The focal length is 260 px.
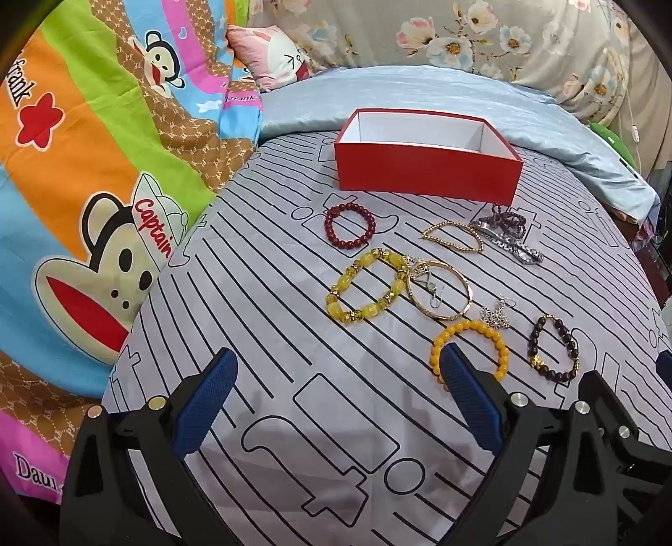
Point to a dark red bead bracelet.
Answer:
(349, 226)

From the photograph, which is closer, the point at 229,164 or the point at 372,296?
the point at 372,296

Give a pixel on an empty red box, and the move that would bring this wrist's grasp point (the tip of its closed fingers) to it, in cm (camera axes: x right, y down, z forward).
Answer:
[427,170], offset (10.5, -15.3, 13.8)

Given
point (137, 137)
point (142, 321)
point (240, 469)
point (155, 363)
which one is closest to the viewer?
point (240, 469)

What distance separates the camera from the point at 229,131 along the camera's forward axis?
1.509 feet

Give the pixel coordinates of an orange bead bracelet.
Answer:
(469, 350)

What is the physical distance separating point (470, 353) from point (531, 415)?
0.123 m

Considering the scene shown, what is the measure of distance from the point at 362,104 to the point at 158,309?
21.98 inches

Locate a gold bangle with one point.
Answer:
(438, 290)

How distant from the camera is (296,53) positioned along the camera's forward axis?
0.798 metres

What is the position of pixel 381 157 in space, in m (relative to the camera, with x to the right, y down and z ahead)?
(0.051, -0.131, 0.270)

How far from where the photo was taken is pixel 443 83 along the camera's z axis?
718mm

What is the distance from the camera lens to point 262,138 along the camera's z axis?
493 millimetres

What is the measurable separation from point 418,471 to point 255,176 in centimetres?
41.6

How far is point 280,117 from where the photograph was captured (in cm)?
48.8

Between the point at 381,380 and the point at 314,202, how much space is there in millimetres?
223

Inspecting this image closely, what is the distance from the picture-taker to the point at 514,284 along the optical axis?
0.201 metres

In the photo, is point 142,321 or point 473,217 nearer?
point 142,321

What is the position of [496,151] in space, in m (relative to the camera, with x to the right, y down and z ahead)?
(0.240, -0.181, 0.301)

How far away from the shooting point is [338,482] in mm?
122

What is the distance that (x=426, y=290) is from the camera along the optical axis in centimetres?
21.0

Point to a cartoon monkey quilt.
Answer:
(83, 190)

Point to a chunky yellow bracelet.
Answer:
(365, 292)
